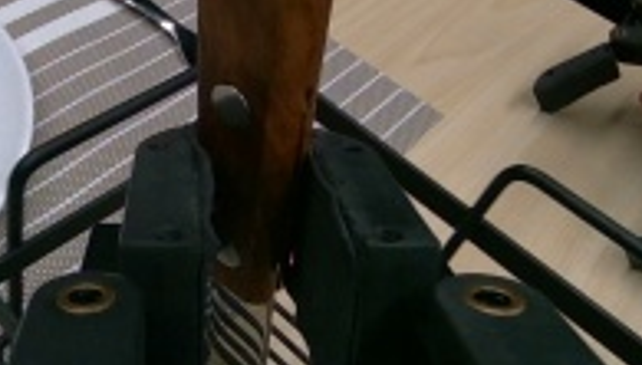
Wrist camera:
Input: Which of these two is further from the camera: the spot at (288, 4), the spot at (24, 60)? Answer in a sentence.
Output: My answer is the spot at (24, 60).
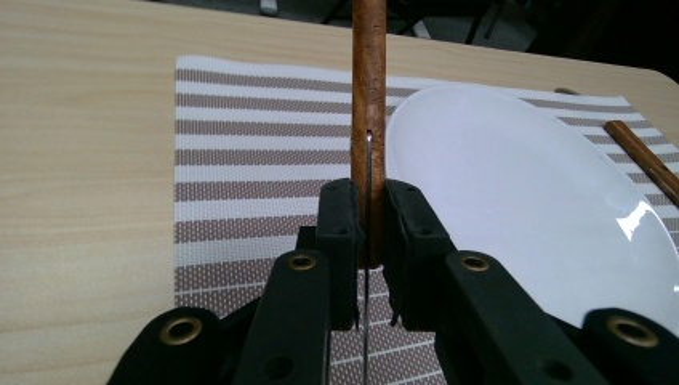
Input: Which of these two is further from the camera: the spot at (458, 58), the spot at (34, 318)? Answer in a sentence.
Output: My answer is the spot at (458, 58).
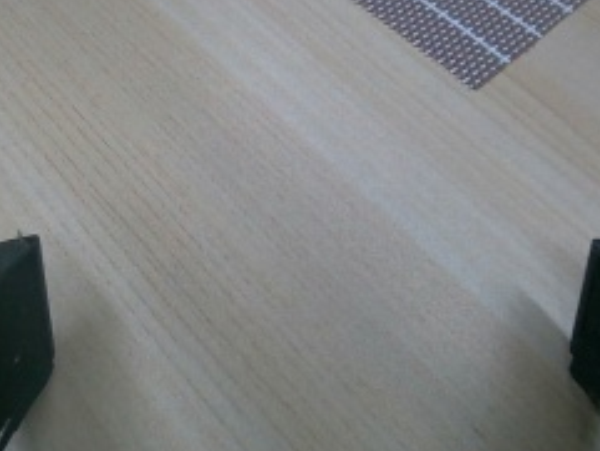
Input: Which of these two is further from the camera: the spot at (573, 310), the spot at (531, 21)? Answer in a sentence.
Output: My answer is the spot at (531, 21).
